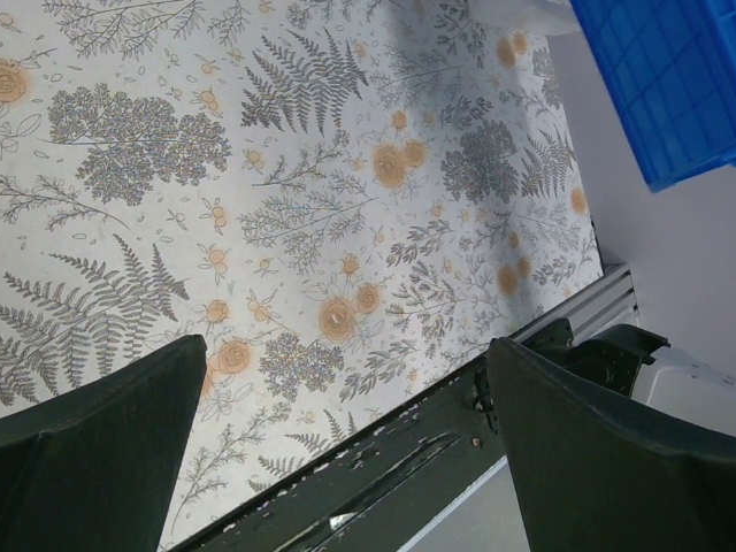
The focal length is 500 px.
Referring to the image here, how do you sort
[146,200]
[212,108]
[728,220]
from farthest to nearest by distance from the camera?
[728,220], [212,108], [146,200]

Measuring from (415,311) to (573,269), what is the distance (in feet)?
1.039

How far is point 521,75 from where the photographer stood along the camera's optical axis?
68.0 cm

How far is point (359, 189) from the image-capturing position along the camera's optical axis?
1.614 ft

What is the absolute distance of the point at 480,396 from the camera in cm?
56.9

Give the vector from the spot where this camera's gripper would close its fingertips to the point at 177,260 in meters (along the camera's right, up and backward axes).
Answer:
(-0.141, 0.032, -0.229)

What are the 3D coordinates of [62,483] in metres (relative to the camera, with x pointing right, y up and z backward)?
(-0.048, -0.033, -0.075)

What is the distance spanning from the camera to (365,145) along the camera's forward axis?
500mm

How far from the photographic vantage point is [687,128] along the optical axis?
398 mm

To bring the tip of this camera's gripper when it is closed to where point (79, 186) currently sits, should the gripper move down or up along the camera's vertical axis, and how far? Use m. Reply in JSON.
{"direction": "up", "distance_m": 0.083}

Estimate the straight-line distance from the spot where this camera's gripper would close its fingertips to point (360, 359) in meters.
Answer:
0.333

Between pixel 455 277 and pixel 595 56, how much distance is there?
0.265 m

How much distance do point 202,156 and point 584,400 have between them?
369mm

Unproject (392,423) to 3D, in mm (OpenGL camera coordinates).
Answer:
(24, -148, -493)

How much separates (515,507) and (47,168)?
0.593m

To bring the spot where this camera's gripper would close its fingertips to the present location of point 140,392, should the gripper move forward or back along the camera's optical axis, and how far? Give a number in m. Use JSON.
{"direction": "back", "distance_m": 0.046}

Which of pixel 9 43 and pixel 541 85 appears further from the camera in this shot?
pixel 541 85

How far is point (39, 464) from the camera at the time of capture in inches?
2.74

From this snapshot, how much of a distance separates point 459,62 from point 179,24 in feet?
1.112

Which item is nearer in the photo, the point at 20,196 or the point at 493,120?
the point at 20,196

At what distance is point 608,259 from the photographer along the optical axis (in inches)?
33.06

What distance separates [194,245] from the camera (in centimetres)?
38.7

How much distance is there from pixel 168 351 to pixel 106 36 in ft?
1.107

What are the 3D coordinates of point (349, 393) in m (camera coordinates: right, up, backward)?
(-0.018, -0.111, -0.464)

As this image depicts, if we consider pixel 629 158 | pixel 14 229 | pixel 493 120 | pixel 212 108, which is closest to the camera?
pixel 14 229

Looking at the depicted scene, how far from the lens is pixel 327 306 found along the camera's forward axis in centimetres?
45.8

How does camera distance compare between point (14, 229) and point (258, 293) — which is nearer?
point (14, 229)
